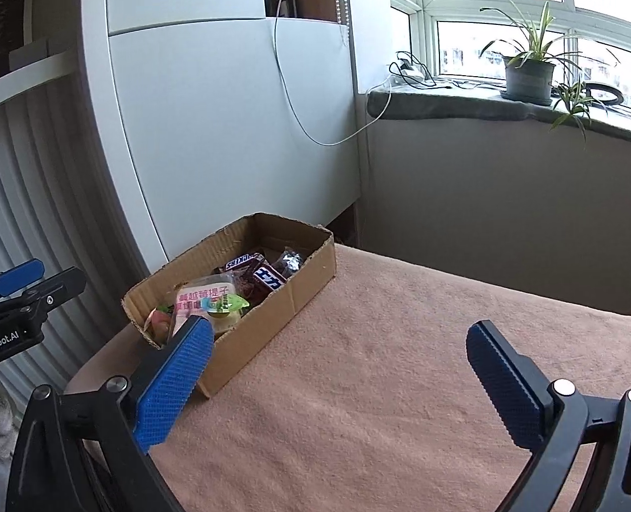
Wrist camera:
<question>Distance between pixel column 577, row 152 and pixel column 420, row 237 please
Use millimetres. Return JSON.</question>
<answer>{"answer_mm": 517}</answer>
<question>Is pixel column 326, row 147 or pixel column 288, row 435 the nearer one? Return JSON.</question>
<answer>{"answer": "pixel column 288, row 435"}</answer>
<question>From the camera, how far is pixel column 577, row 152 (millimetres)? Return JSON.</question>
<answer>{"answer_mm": 484}</answer>
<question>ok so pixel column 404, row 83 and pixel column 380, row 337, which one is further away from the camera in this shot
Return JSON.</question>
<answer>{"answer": "pixel column 404, row 83"}</answer>
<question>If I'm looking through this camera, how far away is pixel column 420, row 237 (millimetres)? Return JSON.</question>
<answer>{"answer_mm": 876}</answer>
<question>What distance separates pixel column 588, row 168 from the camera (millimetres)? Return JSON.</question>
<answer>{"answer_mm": 482}</answer>
